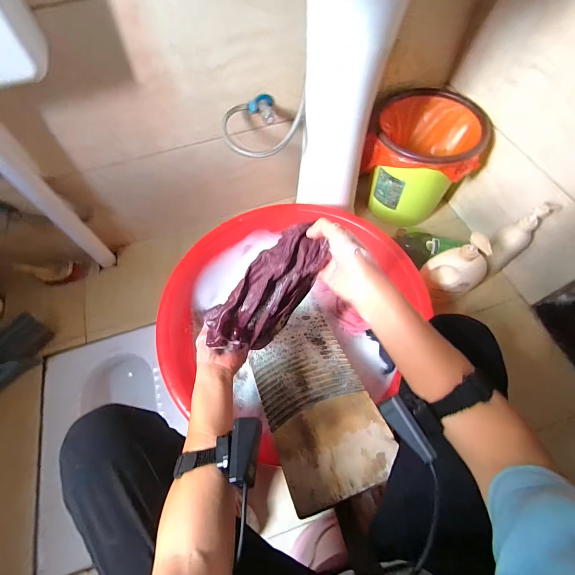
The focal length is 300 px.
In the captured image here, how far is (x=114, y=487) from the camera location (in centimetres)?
31.4

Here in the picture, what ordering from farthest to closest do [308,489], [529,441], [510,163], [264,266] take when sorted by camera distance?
[510,163], [308,489], [264,266], [529,441]

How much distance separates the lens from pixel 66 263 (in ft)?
2.858

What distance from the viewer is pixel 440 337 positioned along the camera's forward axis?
315 mm

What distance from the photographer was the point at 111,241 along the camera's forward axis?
96.4 centimetres

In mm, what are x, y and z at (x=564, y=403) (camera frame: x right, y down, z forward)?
(657, 277, 714)

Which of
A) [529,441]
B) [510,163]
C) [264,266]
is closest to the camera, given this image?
[529,441]

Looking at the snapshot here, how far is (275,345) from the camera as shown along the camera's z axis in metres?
0.663

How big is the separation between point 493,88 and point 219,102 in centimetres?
65.6

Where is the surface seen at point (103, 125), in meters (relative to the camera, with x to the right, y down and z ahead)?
(-0.394, -0.349, 0.645)

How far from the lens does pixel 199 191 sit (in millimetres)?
871

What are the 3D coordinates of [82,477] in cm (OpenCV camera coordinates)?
(-21.2, 19.7, 31.2)

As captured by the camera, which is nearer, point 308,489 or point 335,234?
point 335,234

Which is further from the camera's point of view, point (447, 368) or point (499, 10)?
point (499, 10)

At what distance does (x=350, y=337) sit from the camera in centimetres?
70.6

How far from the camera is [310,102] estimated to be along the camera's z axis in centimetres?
67.6

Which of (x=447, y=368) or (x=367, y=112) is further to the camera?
(x=367, y=112)

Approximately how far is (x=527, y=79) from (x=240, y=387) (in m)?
0.920

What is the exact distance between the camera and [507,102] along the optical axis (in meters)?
0.708

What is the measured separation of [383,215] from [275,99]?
45.4 centimetres

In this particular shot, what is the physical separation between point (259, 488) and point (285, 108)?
90.1 cm

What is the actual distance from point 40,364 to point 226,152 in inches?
29.57

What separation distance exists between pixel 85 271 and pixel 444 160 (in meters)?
1.015
